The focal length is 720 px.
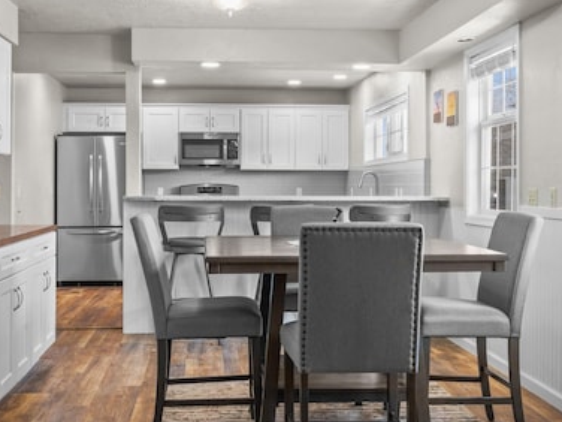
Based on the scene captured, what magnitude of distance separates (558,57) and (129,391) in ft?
9.43

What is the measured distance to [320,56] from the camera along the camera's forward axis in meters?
5.53

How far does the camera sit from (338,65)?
560 cm

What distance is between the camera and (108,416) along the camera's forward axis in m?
3.48

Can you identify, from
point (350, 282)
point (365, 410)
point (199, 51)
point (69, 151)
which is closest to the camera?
point (350, 282)

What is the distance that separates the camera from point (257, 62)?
547cm

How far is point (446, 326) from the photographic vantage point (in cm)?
311

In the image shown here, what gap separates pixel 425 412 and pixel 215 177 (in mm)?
5905

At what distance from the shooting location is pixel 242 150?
8508 millimetres

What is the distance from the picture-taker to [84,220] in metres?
7.70

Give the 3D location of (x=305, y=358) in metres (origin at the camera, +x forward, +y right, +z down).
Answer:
(2.56, 0.08, 0.51)

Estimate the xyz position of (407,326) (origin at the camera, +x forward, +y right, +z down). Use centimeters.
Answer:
(259, 44, 41)

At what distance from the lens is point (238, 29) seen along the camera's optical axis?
17.7 ft

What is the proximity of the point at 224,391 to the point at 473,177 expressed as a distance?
2272mm

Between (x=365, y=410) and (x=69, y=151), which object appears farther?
(x=69, y=151)

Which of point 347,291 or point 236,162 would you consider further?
point 236,162

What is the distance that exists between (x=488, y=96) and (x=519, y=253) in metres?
1.93

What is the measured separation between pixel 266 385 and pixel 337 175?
6.08 m

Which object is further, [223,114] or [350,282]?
[223,114]

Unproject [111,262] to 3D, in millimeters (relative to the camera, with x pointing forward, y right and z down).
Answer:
(7712, -1832, 556)

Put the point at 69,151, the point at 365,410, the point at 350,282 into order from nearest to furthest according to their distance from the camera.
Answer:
1. the point at 350,282
2. the point at 365,410
3. the point at 69,151

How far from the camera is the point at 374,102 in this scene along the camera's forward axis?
7.47 m

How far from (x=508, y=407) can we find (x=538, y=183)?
120 cm
